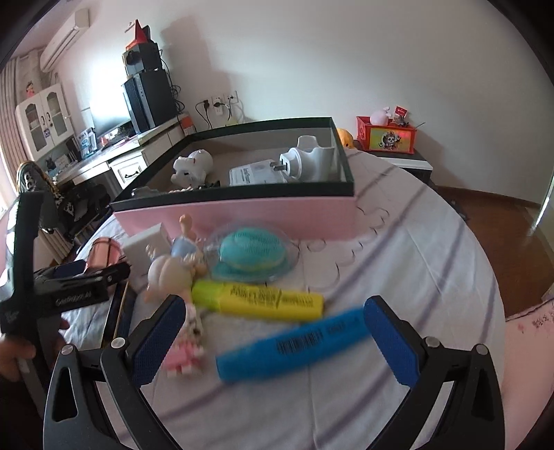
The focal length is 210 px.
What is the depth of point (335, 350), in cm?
11.6
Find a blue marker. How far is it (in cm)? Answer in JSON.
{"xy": [294, 346], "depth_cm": 11.6}
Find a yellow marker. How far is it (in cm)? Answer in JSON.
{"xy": [258, 299], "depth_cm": 14.7}
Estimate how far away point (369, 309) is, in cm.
10.0
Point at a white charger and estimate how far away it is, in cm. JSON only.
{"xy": [145, 242], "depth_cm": 17.4}
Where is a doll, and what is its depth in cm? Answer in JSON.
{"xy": [173, 267], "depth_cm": 15.7}
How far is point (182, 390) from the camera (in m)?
0.110
